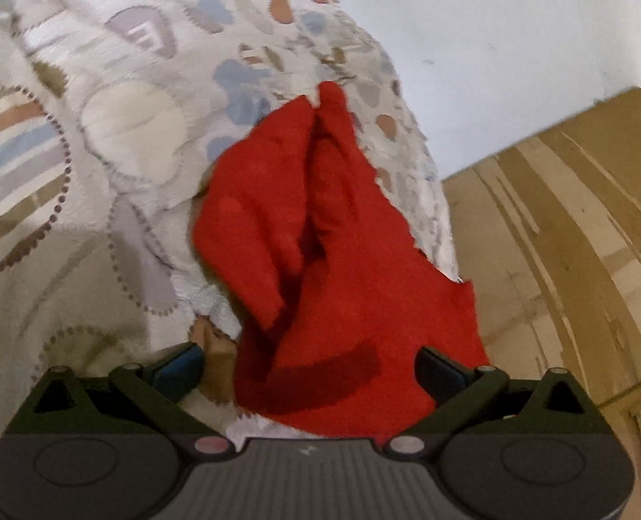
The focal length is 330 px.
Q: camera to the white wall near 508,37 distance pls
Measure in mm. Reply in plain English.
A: About 1064 millimeters from the camera.
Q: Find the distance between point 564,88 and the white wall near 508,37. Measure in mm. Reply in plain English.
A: Just about 423 millimeters.
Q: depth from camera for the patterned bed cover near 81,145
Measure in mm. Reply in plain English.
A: 108 millimeters, roughly.
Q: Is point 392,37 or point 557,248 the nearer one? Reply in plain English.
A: Going with point 557,248.
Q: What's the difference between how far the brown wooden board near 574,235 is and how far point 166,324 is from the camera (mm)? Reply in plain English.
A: Depth difference is 839 millimeters.
